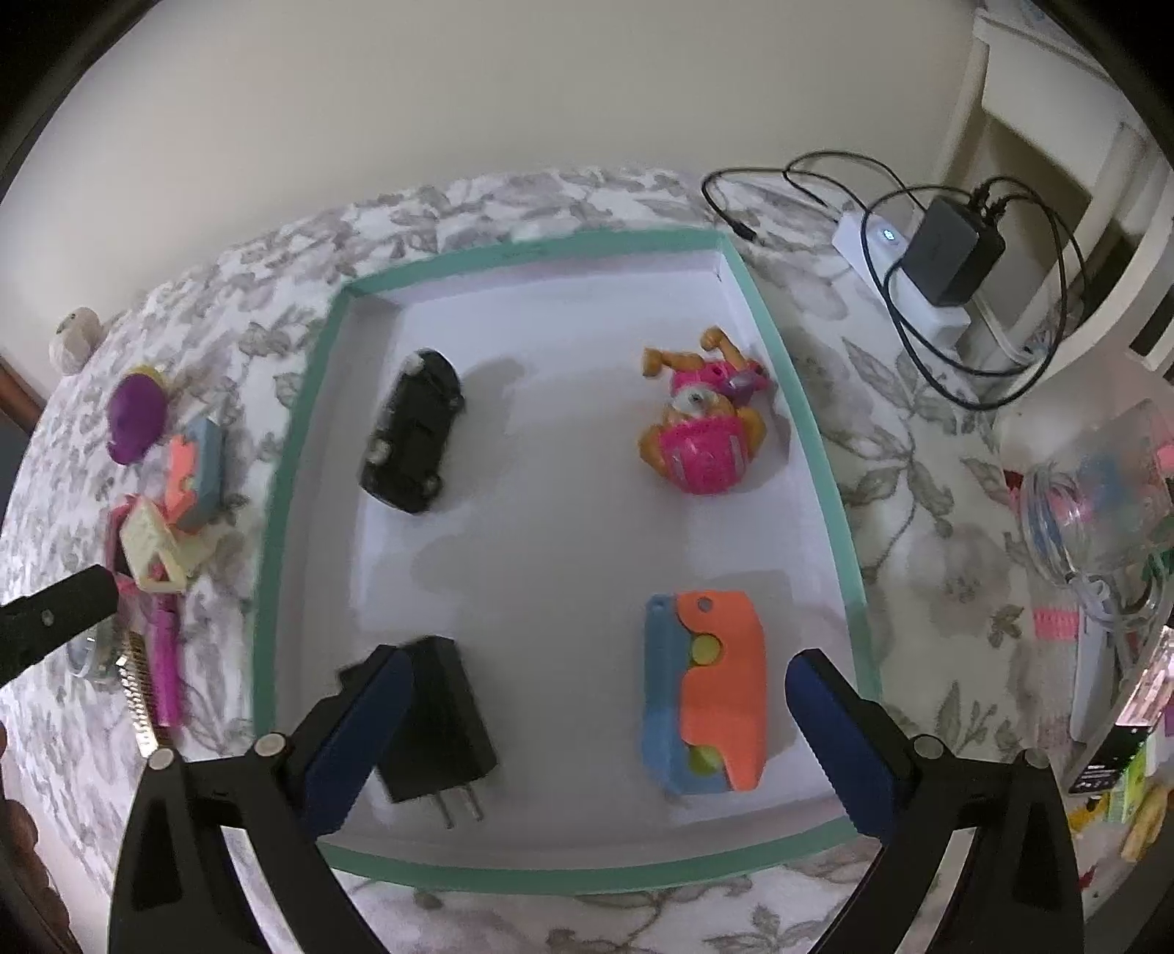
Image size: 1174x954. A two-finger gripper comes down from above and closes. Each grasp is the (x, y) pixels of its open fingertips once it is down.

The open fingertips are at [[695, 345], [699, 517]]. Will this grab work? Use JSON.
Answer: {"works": true}

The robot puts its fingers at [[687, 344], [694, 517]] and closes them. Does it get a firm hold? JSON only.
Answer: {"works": true}

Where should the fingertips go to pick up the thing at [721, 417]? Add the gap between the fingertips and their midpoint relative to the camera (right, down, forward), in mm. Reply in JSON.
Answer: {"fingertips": [[696, 345], [716, 519]], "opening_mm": 90, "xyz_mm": [47, -41, 185]}

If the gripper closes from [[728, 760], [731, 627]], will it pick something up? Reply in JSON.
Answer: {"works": false, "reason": "too_narrow"}

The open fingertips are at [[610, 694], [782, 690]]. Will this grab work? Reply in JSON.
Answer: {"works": true}

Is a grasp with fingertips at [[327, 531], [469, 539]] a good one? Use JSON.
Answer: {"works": false, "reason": "slips"}

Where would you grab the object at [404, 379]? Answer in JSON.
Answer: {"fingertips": [[357, 442], [490, 448]]}

